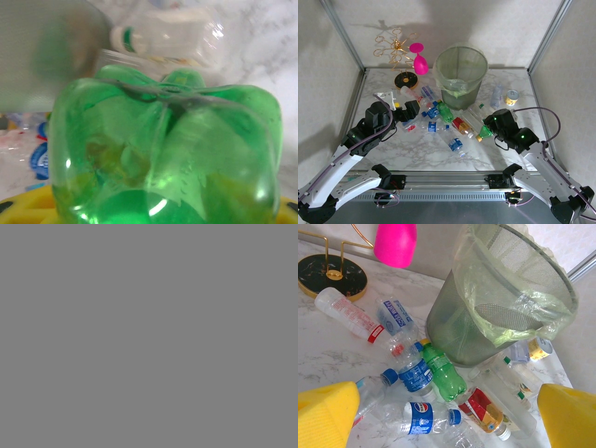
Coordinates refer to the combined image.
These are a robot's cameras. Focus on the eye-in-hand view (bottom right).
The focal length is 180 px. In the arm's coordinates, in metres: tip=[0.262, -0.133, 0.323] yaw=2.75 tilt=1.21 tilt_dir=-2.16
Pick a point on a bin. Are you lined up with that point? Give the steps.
Bin: pixel (454, 324)
Going straight down, the gripper lands at: (367, 445)
Gap right in the image: about 0.102 m
Gap up in the image: about 0.219 m
Image right, in the arm's axes = (cos(yaw), sin(yaw)) = (cos(2.75), sin(2.75)) = (-0.924, 0.382)
Image up, in the arm's axes = (-sin(yaw), cos(yaw)) = (-0.382, -0.924)
Move = gap right * image right + gap up * image up = 0.102 * (-0.924, 0.382) + 0.219 * (-0.382, -0.924) = (-0.178, -0.163) m
Goal = tip + move = (0.262, -0.133) + (-0.178, -0.163) = (0.084, -0.296) m
Length of the move = sqrt((-0.178)^2 + (-0.163)^2) = 0.241 m
Lined up (within 0.02 m)? 0.241 >= 0.02, so no
